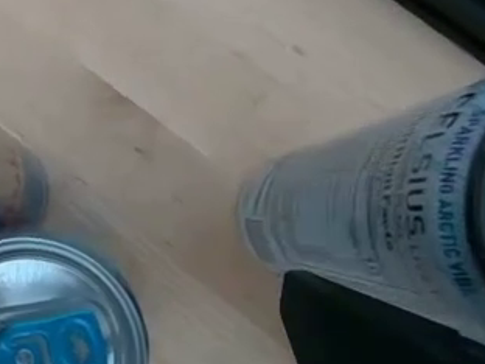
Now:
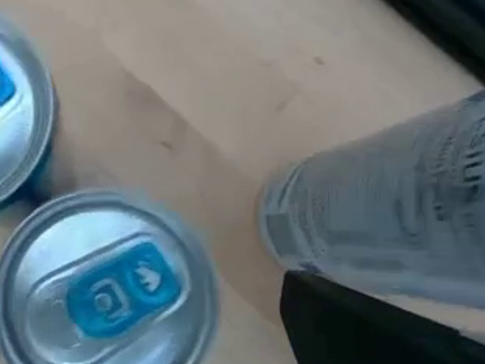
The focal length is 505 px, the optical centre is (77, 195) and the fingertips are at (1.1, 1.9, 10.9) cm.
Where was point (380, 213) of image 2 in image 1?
[337, 233]
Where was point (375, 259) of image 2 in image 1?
[341, 277]
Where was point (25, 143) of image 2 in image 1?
out of view
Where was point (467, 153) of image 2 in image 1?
[411, 177]
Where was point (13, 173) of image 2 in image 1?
out of view
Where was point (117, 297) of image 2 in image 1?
[39, 356]
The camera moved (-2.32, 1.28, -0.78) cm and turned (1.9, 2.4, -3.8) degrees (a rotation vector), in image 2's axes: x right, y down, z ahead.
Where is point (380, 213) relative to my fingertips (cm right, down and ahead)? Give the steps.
In image 1: (337, 233)
Lens distortion: small
With the camera's turn undone = (337, 233) rotated by (-1.9, -2.4, 3.8) degrees = (308, 265)
Shift in x = 308 - 380 = -72 px
Pixels from centre = 308 - 77 = 231 px
Depth = (focal length * move right - pixels from centre * move ahead) / shift = (505 * (-2.32) - 231 * (-0.78)) / (-72) = (-1171.6 - (-180.18)) / (-72) = -991.42 / (-72) = 13.8 cm
Right of the camera = (x - centre x) * depth / focal length = (380 - 77) * 13.8 / 505 = 8.3 cm
Down from the camera = (y - centre y) * depth / focal length = (213 - 195) * 13.8 / 505 = 0.5 cm
From the fingertips = (right, down, depth) - fingertips = (8.3, 0.5, 13.8) - (1.1, 1.9, 10.9) = (7.2, -1.4, 2.9) cm
Between the fingers? no
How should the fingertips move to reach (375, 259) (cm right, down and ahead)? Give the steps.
In image 1: (341, 277)
Lens distortion: small
With the camera's turn undone = (341, 277) rotated by (-1.9, -2.4, 3.8) degrees = (310, 309)
Shift in x = 310 - 375 = -65 px
Pixels from centre = 310 - 77 = 233 px
Depth = (focal length * move right - pixels from centre * move ahead) / shift = (505 * (-2.32) - 233 * (-0.78)) / (-65) = (-1171.6 - (-181.74)) / (-65) = -989.86 / (-65) = 15.2 cm
Right of the camera = (x - centre x) * depth / focal length = (375 - 77) * 15.2 / 505 = 9.0 cm
Down from the camera = (y - centre y) * depth / focal length = (259 - 195) * 15.2 / 505 = 1.9 cm
From the fingertips = (right, down, depth) - fingertips = (9.0, 1.9, 15.2) - (1.1, 1.9, 10.9) = (7.9, 0.0, 4.3) cm
Between the fingers? no
